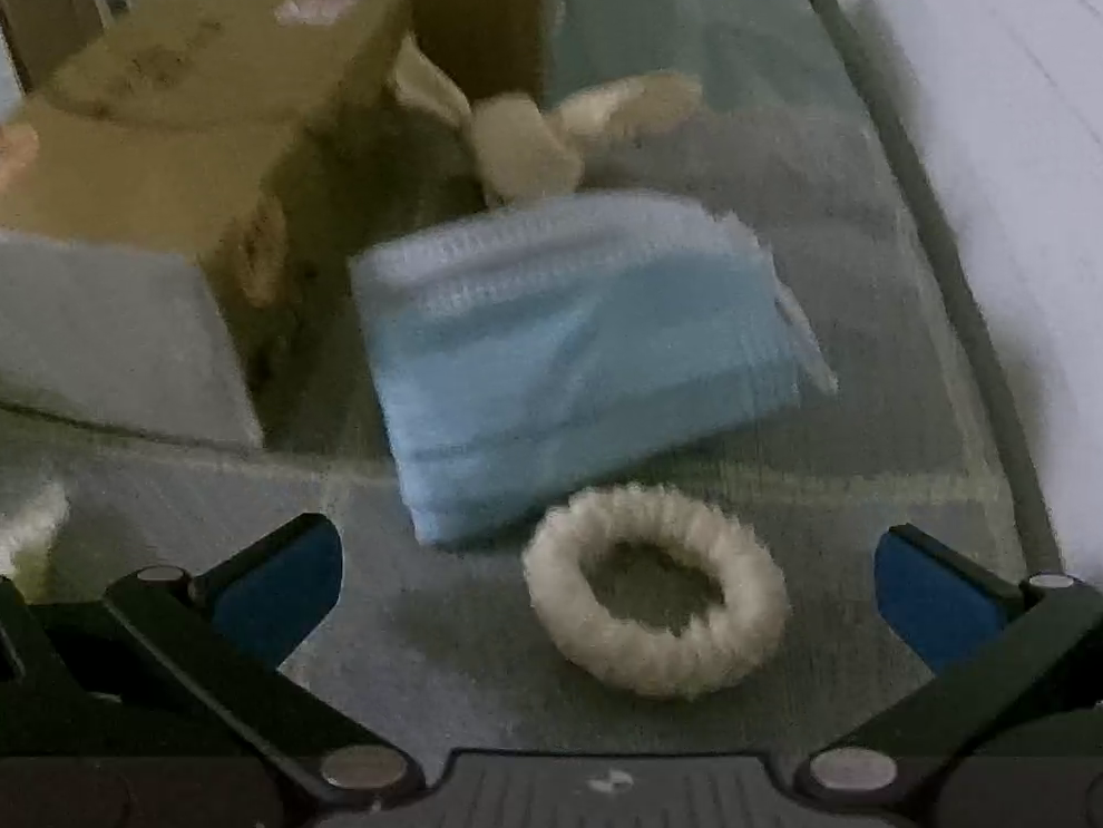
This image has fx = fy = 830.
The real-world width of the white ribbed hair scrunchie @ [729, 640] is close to 4.7 cm.
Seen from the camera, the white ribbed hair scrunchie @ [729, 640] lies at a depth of 13.6 cm.
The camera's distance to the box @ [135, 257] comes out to 13.6 cm.
